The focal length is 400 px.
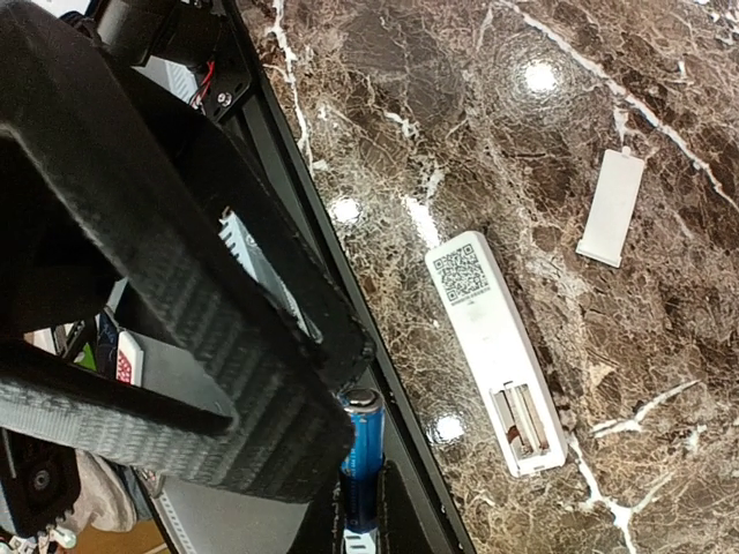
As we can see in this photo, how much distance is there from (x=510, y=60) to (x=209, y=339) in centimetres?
24.3

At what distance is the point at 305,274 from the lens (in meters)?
0.094

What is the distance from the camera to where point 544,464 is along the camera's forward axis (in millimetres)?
197

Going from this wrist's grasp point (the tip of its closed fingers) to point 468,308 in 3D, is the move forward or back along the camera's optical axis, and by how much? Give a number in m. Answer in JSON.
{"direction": "forward", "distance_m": 0.123}

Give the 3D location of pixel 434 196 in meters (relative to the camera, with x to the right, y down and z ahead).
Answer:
(0.048, -0.052, 0.244)

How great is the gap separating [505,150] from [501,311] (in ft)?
0.312

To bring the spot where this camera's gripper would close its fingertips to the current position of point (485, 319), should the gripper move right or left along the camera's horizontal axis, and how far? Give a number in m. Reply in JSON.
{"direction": "right", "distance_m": 0.070}

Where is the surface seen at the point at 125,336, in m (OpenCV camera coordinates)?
(-0.312, 0.078, 0.463)

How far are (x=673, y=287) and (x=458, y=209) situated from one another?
0.138 metres

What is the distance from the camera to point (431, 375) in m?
0.254

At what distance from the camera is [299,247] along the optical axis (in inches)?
3.73

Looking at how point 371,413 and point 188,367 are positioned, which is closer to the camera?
point 371,413

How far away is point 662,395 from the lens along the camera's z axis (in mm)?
174

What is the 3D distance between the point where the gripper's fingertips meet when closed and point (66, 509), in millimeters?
105

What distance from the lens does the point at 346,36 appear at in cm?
26.9

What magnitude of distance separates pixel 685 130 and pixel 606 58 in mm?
62

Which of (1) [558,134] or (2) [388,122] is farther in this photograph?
(2) [388,122]

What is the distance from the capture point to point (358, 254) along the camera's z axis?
0.278m

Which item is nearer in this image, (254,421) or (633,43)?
(254,421)

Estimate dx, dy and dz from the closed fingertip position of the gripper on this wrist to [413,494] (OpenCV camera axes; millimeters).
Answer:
(41, 111, 172)

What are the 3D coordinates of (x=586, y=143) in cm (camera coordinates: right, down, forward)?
(12.9, -7.6, 19.0)

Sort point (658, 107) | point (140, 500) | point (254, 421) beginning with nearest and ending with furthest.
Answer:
point (254, 421)
point (658, 107)
point (140, 500)

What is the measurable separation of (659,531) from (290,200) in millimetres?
366

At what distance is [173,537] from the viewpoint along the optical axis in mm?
511

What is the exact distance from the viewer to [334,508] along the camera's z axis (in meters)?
0.071

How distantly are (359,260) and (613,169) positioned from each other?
17.6 centimetres

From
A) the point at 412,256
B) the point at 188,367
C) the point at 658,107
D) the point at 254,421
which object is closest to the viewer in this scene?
the point at 254,421
